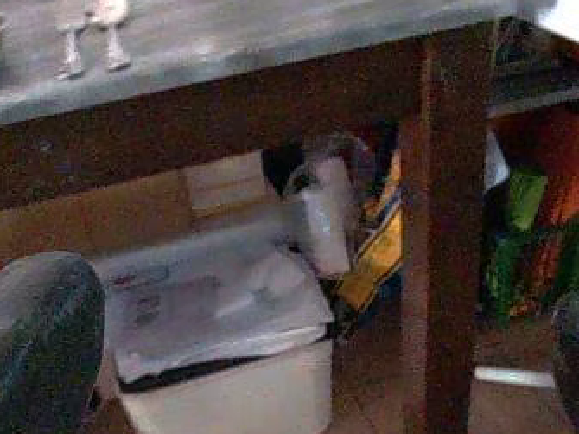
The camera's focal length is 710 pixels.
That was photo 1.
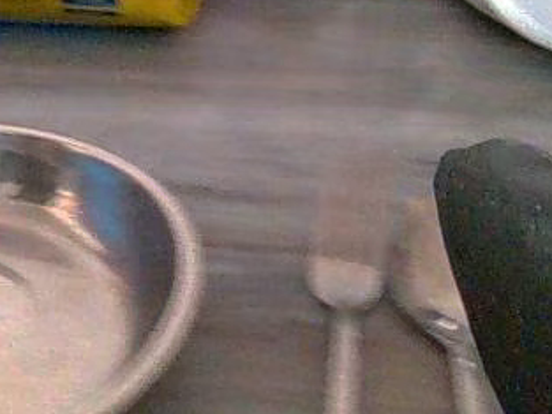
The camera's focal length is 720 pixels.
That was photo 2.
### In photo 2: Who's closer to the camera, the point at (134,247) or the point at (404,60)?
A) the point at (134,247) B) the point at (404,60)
A

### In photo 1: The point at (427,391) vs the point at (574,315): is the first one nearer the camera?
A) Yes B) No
B

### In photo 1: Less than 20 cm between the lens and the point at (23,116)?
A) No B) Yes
A

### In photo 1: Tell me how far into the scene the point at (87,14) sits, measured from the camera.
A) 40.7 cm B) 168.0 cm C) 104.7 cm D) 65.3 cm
D

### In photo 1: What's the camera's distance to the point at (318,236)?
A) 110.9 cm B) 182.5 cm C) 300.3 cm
A

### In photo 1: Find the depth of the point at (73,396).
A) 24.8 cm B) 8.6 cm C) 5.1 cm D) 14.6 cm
B

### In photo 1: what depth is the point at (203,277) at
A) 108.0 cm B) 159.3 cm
A

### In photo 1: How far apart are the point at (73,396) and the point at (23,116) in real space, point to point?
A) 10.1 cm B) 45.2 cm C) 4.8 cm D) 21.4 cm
B

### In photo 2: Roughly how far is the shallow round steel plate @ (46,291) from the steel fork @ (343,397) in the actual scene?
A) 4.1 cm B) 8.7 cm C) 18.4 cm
B

